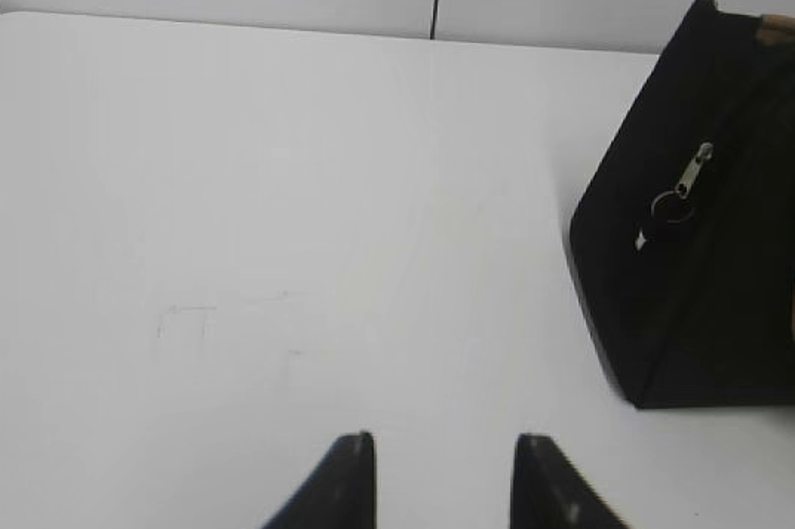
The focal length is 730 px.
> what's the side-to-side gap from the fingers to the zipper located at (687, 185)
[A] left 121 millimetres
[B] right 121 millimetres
[B] right 121 millimetres
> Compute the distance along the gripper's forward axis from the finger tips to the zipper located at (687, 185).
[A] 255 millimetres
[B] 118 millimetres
[A] 255 millimetres
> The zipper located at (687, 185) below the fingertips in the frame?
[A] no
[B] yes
[A] no
